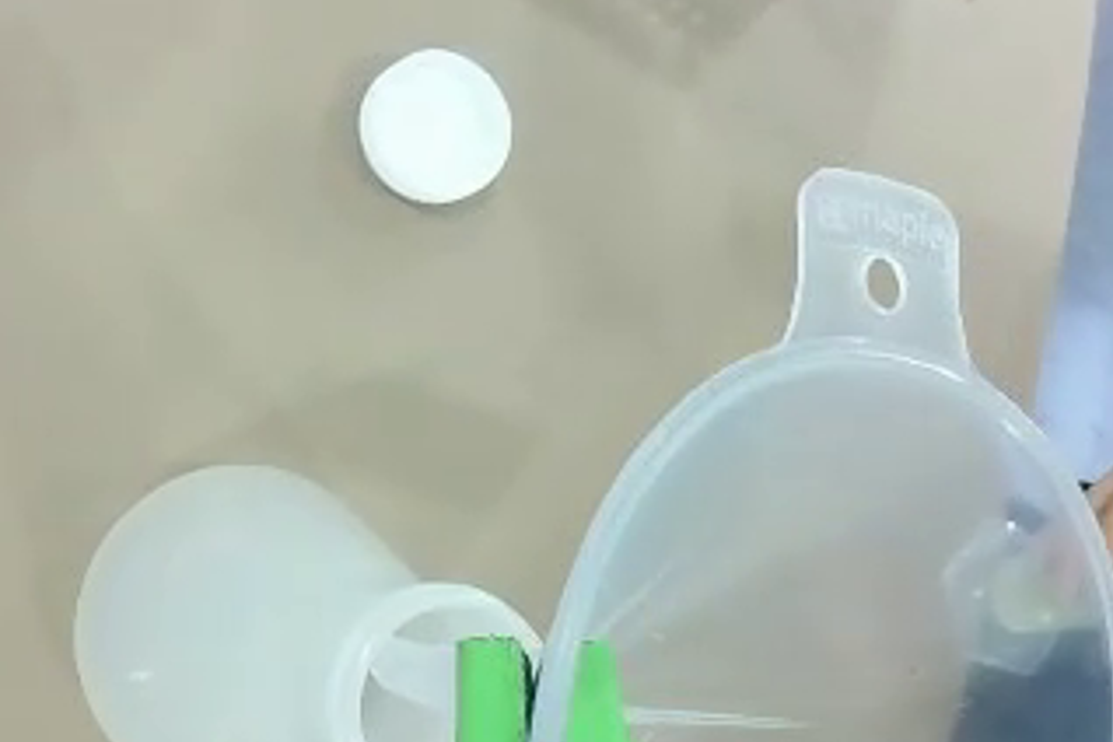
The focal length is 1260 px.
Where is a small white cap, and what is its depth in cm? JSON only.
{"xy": [432, 117], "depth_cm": 43.0}
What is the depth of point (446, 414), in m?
0.431
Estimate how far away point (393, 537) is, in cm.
41.8
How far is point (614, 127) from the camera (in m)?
0.473
